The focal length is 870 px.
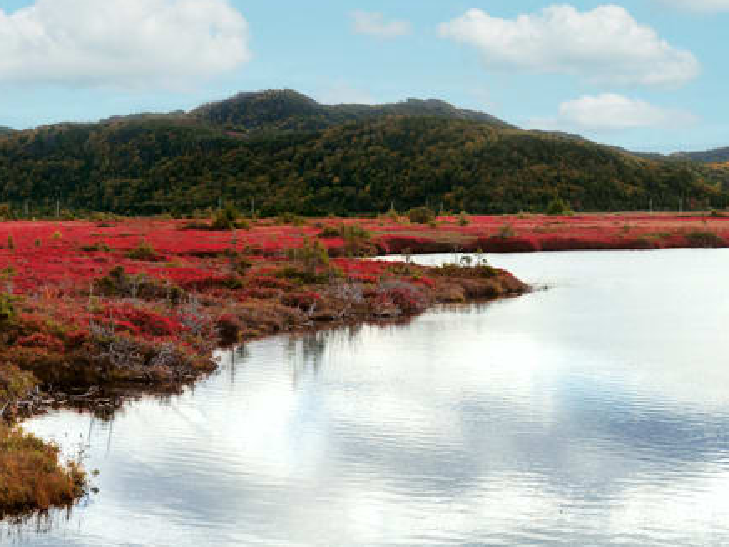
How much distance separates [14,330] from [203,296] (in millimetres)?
12654

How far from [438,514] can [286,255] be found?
4142 centimetres

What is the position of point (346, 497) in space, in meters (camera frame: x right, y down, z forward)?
(-0.33, 4.19, 16.17)

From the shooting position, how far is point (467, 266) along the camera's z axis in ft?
184

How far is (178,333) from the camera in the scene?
2932 cm

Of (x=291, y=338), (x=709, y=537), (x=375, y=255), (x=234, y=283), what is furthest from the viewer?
(x=375, y=255)

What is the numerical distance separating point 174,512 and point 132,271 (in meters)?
27.6

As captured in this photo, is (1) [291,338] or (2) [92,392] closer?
(2) [92,392]

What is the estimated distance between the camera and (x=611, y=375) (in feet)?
93.3

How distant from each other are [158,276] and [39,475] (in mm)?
25750

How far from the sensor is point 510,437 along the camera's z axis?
20527 mm

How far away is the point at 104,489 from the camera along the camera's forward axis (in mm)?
16233

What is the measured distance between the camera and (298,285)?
145 feet

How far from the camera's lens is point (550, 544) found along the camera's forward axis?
14087 mm

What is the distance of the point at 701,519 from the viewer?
15355 mm

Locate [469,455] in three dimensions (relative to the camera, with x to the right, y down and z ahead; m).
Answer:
(2.27, 3.97, 18.92)

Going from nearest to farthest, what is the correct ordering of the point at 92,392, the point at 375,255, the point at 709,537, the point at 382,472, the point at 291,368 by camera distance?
the point at 709,537 < the point at 382,472 < the point at 92,392 < the point at 291,368 < the point at 375,255

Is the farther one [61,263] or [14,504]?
[61,263]

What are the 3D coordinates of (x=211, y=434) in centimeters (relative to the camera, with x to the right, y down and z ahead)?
(-365, 383, 2051)

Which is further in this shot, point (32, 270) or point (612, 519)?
point (32, 270)

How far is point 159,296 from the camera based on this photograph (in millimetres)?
37009

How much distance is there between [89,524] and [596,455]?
1078 centimetres

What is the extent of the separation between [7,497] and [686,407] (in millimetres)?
17540
